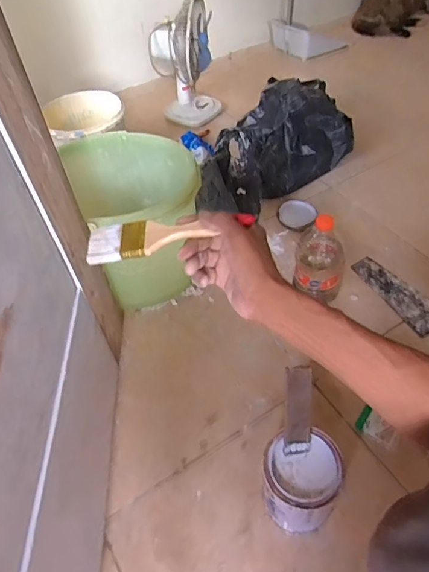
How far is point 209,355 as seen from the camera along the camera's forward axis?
32.31 inches

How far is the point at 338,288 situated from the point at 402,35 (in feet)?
4.89

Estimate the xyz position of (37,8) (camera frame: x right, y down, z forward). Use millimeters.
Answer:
(-625, -986, 1532)

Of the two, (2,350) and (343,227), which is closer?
(2,350)

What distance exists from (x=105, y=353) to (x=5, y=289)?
0.33 m

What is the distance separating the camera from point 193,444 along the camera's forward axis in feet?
2.36

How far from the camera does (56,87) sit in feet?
5.69

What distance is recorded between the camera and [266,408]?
0.73 meters

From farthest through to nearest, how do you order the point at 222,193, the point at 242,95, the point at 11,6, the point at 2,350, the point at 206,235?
the point at 242,95 > the point at 11,6 > the point at 222,193 > the point at 206,235 > the point at 2,350

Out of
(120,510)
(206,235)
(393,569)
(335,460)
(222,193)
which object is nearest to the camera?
(393,569)

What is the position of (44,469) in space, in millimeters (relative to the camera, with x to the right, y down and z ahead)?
(-179, 193, 470)

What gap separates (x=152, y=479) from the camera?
0.69 meters

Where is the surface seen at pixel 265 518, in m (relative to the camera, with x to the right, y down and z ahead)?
(0.074, 0.337, 0.644)

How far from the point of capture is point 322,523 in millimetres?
635

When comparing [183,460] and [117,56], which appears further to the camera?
[117,56]

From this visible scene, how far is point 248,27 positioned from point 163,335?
58.10 inches

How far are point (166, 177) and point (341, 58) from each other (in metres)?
1.12

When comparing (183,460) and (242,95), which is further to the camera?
(242,95)

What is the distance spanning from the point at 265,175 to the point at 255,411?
62.8cm

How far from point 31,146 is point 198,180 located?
12.54 inches

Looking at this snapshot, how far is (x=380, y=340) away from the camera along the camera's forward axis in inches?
15.58

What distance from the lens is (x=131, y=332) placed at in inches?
34.38

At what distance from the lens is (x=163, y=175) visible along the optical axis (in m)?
0.92
